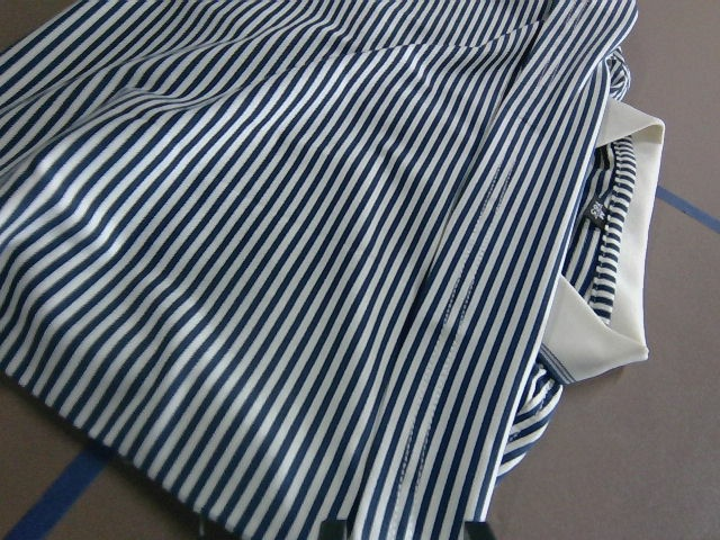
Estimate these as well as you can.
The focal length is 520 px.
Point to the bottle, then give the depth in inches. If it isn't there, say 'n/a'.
n/a
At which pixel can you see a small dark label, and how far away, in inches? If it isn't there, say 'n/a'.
(596, 213), 10.4 inches
